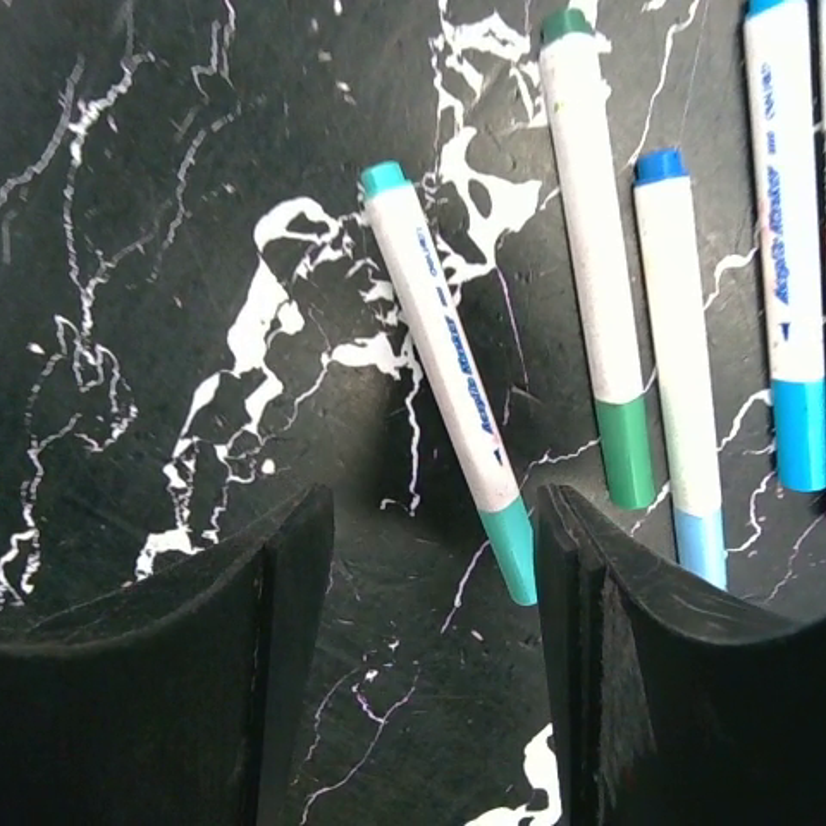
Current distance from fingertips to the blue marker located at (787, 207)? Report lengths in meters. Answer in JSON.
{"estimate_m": 0.107}
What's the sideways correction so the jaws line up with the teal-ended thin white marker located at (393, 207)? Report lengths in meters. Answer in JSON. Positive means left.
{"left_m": 0.009}
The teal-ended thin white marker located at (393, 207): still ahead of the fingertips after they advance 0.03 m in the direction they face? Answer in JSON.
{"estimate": true}
